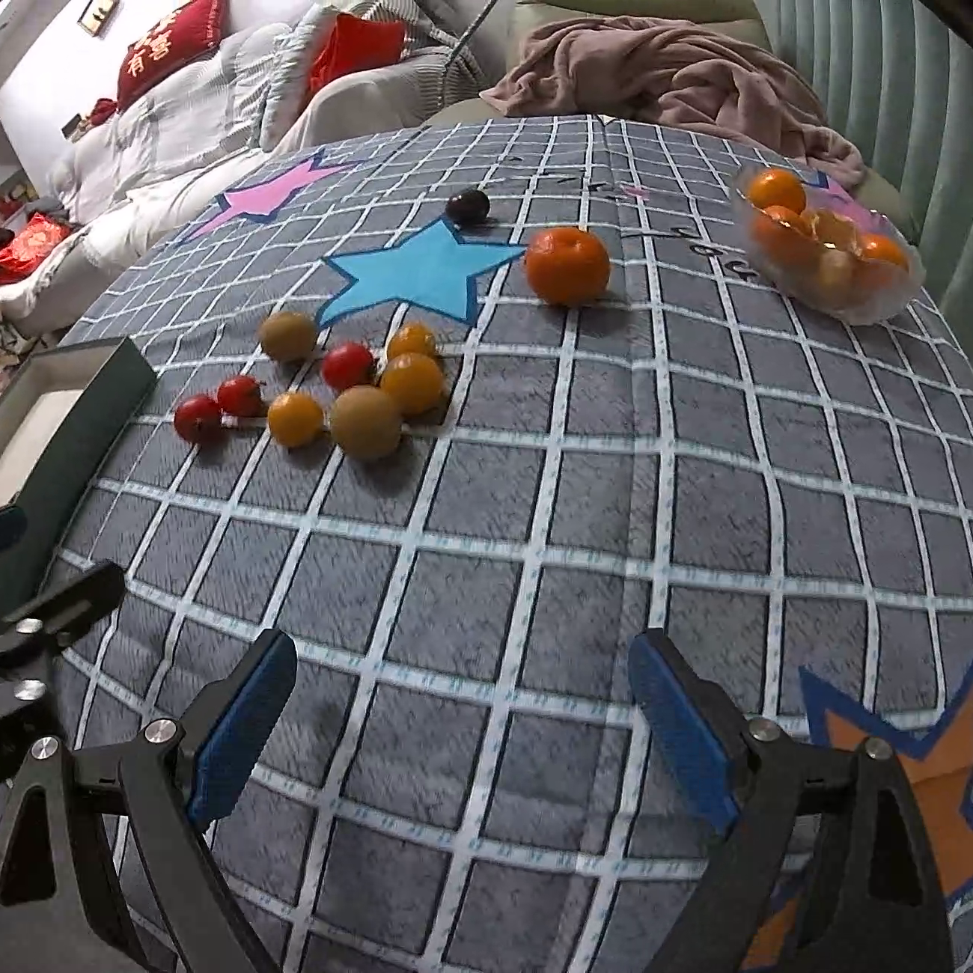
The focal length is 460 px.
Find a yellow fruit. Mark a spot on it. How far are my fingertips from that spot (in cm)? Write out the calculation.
Where the fingertips would meet: at (463, 638), depth ≈ 12.9 cm
Yellow fruit: at (411, 376), depth ≈ 15.9 cm
Ahead = object depth − fingertip depth = 15.9 − 12.9 = 3.0 cm
Right of the fingertips ≈ -1.8 cm
Down from the fingertips ≈ -8.4 cm
Straight-line distance = √(ahead² + right² + down²) = √(3.0² + (-1.8)² + (-8.4)²) = 9.1 cm
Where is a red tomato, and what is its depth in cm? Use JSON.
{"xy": [349, 363], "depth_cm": 17.1}
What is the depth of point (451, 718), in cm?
11.4
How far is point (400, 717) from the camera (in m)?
0.116
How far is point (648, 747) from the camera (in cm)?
10.2
